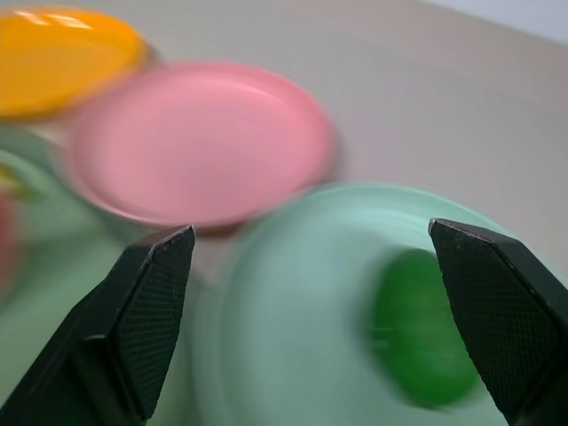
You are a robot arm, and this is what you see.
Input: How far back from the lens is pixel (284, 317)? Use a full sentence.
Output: The camera sees pixel (284, 317) at a depth of 18.4 centimetres.
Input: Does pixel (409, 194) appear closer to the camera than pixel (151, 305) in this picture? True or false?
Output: False
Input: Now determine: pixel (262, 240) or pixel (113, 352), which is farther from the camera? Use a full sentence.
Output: From the camera's viewpoint, the farther of pixel (262, 240) and pixel (113, 352) is pixel (262, 240).
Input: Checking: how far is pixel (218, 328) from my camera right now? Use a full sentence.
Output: Pixel (218, 328) has a depth from the camera of 17.7 centimetres.
